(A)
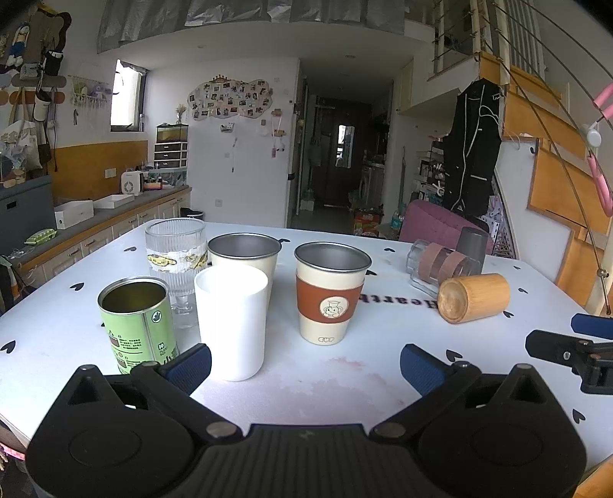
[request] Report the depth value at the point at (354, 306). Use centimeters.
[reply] 30.4
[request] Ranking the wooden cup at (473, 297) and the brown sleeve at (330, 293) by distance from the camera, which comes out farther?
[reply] wooden cup
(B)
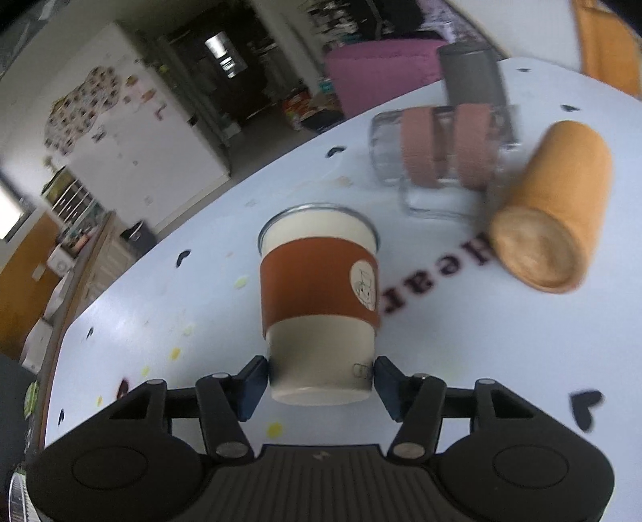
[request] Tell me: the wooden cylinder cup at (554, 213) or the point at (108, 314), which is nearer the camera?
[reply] wooden cylinder cup at (554, 213)
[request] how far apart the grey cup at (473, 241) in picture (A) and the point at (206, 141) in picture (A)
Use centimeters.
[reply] 278.6
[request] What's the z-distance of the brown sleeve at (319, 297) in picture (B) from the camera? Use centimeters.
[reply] 13.8
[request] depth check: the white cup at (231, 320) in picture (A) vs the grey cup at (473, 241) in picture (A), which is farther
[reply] grey cup
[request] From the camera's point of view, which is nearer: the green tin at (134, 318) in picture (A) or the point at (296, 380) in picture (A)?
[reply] green tin at (134, 318) in picture (A)
